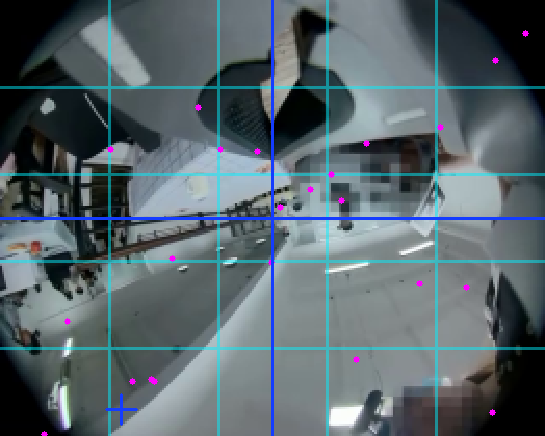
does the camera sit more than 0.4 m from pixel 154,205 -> Yes.
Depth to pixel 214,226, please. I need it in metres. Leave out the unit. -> 1.70
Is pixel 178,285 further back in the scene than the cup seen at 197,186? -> Yes.
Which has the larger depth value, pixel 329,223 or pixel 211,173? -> pixel 329,223
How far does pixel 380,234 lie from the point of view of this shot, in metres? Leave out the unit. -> 3.56
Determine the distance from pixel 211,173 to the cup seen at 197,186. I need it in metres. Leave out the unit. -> 0.10
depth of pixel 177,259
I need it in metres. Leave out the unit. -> 5.08
